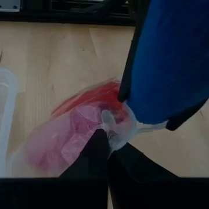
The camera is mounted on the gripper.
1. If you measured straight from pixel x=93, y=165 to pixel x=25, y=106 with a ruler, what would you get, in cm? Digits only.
22.9
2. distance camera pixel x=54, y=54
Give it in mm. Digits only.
344
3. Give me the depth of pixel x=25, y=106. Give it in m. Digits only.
0.264
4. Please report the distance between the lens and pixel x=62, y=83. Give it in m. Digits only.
0.305
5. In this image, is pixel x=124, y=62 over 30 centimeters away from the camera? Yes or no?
yes
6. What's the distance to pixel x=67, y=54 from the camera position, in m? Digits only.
0.351
